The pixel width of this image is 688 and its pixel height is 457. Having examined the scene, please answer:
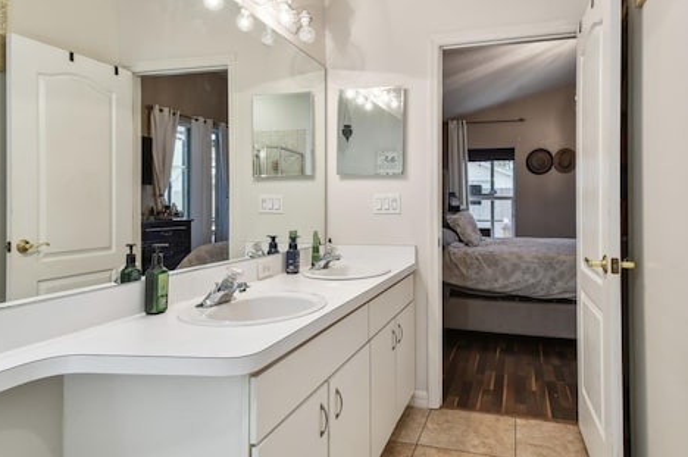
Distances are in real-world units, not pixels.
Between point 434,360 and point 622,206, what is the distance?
4.27 ft

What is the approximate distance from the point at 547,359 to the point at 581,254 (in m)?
1.49

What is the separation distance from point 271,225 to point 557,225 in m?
5.56

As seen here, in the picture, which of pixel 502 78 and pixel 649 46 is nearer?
pixel 649 46

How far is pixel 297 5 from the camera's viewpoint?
234 cm

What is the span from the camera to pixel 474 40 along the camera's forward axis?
2.33m

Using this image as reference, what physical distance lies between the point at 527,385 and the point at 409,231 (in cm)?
131

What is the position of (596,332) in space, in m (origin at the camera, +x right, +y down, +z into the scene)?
(1.04, 0.43, 1.78)

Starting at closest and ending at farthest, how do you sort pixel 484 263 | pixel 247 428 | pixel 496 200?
pixel 247 428, pixel 484 263, pixel 496 200

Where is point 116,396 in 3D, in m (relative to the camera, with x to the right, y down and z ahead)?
(-0.54, 0.40, 1.15)

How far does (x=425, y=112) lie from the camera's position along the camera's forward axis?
244 centimetres

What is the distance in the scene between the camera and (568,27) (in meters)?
2.16

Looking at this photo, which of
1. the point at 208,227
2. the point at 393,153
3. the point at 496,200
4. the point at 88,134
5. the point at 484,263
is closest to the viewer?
the point at 88,134

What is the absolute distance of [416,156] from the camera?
2472mm

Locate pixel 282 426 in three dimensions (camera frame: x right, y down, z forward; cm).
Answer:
(-14, 48, 113)

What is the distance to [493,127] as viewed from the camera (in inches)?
270

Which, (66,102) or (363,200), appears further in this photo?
(363,200)

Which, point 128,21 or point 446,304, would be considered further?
point 446,304

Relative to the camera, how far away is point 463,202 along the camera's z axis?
22.4ft

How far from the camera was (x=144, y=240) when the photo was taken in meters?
1.47

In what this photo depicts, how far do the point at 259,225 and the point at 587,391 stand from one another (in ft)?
5.55

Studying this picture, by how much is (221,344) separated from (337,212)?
1.64 metres

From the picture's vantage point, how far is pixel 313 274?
2.18 m
